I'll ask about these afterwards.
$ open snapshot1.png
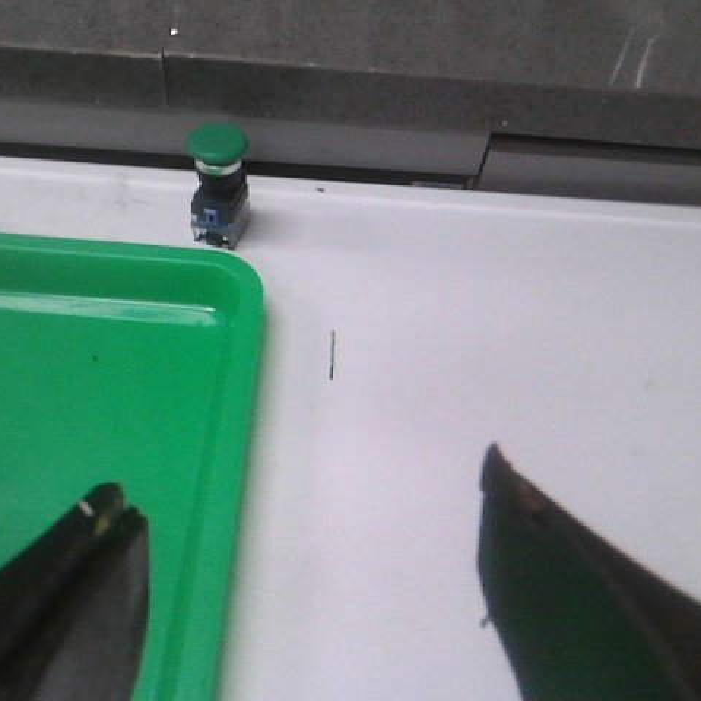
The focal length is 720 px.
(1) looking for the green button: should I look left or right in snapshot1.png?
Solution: left
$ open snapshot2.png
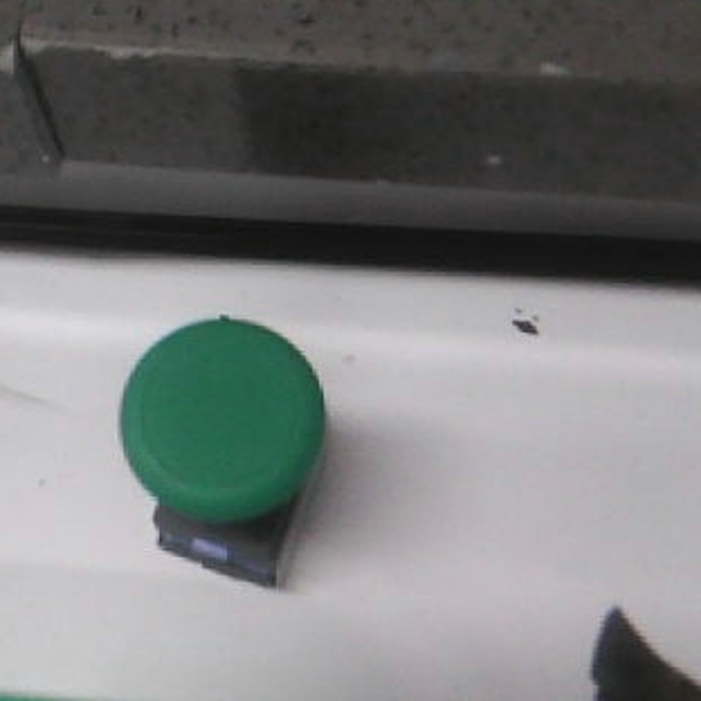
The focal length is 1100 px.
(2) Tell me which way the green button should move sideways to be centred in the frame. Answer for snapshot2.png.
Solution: right
